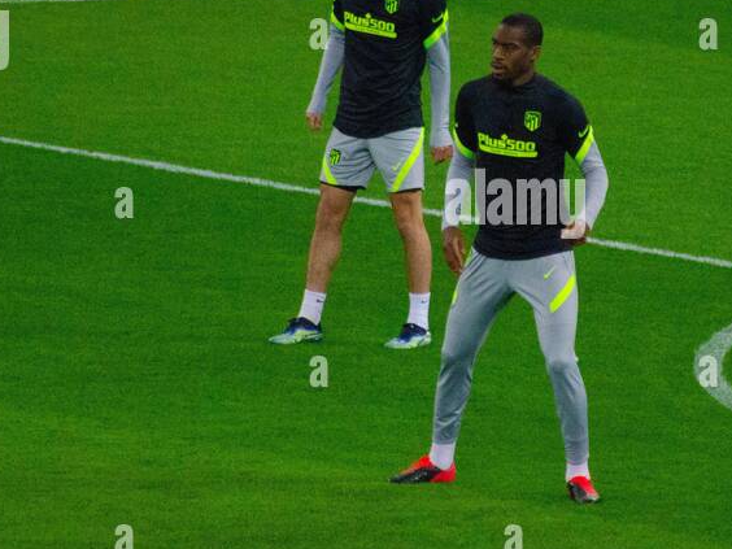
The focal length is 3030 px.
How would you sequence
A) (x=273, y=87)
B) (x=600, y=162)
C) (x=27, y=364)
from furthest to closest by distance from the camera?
(x=273, y=87)
(x=27, y=364)
(x=600, y=162)

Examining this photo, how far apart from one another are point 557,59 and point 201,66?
2.77 meters

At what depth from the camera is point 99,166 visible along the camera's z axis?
2034cm

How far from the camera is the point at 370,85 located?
16.2 metres

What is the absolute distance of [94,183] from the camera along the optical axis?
65.3ft

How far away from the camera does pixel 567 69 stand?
2329 cm

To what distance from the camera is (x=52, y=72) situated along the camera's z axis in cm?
2311

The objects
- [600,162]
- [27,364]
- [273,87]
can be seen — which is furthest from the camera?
[273,87]

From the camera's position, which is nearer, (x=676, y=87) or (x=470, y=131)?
(x=470, y=131)

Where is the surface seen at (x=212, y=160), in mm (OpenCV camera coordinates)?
(-1040, -773, 20605)

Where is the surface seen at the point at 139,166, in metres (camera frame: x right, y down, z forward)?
(-1.51, -0.72, 20.36)

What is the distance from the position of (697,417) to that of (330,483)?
2.14m

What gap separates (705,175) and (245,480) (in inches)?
281

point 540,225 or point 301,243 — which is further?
point 301,243

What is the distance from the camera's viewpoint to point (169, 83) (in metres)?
22.8

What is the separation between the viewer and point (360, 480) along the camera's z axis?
45.8 feet

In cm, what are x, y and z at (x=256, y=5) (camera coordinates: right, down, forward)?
(-92, -225, 2551)

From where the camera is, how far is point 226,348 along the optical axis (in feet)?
53.2

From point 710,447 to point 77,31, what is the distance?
1107cm

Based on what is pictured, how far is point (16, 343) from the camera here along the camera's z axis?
16269mm

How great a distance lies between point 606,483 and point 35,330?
12.9 feet

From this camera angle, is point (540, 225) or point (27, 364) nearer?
point (540, 225)

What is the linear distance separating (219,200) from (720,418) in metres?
5.44
